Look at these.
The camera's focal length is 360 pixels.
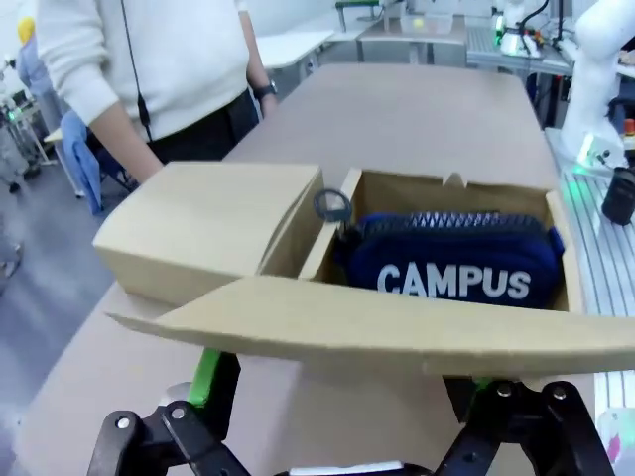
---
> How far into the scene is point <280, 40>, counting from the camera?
1.515 m
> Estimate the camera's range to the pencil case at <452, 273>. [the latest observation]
0.323 m
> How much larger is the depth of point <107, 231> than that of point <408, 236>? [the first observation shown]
0.072 m
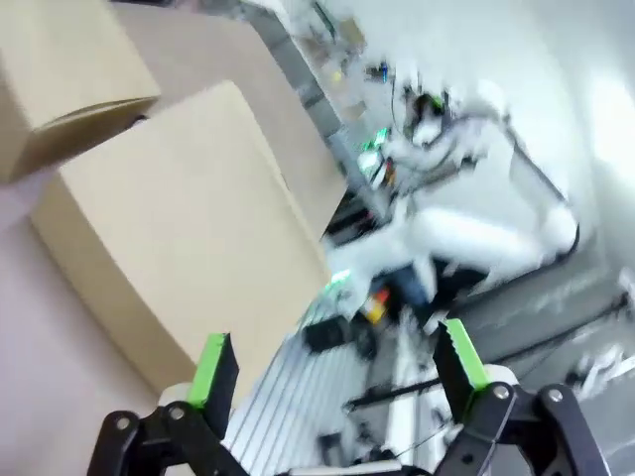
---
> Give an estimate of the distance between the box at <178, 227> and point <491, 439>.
0.287 m
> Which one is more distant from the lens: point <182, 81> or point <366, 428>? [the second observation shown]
Point <366, 428>
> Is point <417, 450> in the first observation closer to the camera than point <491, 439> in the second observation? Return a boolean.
False
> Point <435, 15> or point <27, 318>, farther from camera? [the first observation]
Point <435, 15>
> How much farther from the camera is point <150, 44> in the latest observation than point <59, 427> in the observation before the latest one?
0.197 m
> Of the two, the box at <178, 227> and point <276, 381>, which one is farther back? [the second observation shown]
Point <276, 381>
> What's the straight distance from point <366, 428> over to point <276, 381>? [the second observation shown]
0.363 m
